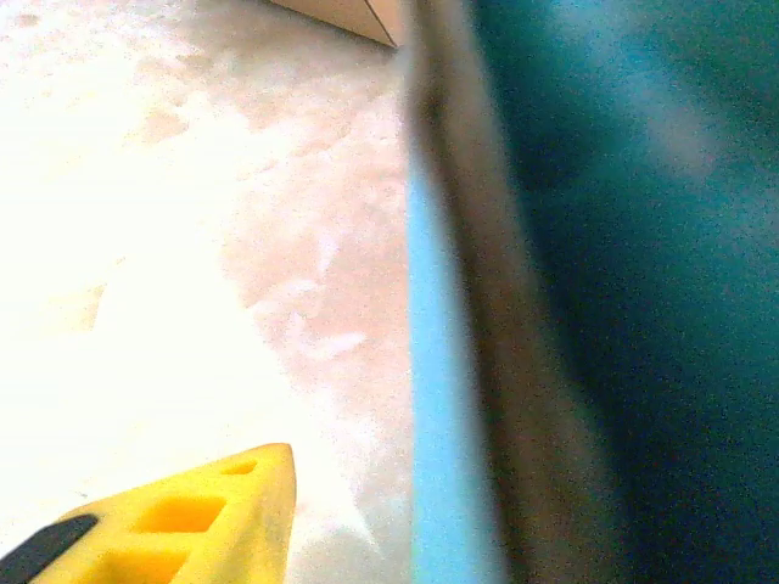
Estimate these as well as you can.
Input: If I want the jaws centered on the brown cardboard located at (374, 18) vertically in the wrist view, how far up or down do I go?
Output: 8.9 centimeters up
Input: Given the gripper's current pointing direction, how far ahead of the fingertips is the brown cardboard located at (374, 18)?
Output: 16.8 centimeters
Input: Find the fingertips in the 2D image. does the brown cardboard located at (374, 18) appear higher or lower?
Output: higher
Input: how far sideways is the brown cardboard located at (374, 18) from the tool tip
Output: 0.5 centimeters to the left
